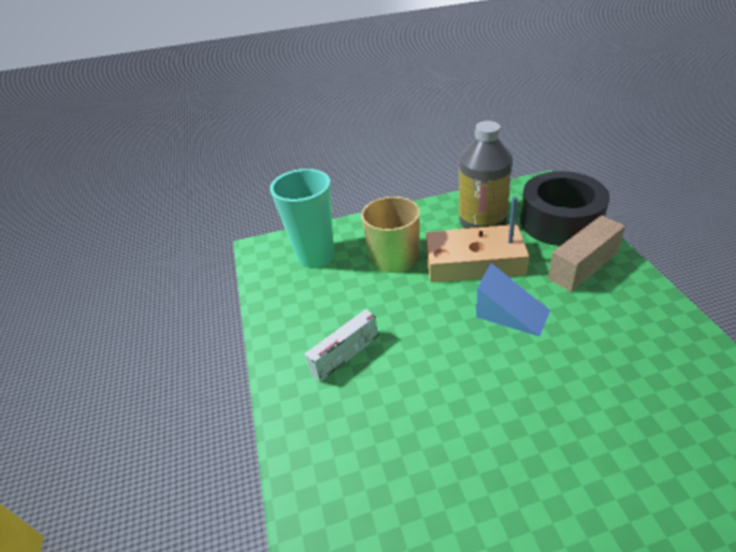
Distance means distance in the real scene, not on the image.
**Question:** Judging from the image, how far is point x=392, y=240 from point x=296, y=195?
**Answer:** 14.3 cm

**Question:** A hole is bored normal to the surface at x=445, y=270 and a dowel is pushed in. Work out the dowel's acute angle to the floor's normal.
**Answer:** 89°

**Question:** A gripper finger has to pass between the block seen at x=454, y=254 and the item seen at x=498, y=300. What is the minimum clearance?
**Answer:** 2.6 cm

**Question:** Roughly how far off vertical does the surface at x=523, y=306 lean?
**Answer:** 58°

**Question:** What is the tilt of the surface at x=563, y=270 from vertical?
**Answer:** 0°

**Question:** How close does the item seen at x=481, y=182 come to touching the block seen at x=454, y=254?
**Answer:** 2.6 cm

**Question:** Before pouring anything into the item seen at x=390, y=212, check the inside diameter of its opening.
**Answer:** 6.8 cm

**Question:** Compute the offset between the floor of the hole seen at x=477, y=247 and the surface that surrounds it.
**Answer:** 1.2 cm

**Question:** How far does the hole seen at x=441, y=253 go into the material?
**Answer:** 0.5 cm

